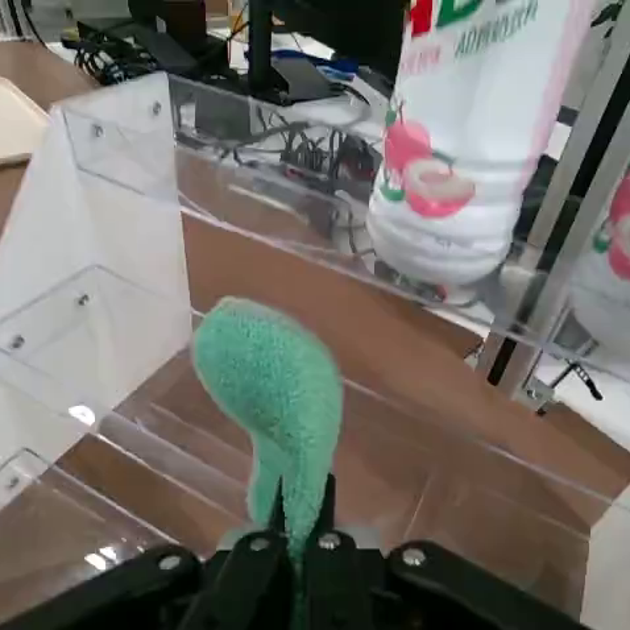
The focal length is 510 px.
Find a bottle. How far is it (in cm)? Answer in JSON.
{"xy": [485, 65], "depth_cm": 16.2}
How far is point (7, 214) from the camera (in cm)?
55.0
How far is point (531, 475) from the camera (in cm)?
37.1
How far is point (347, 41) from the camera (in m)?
0.837
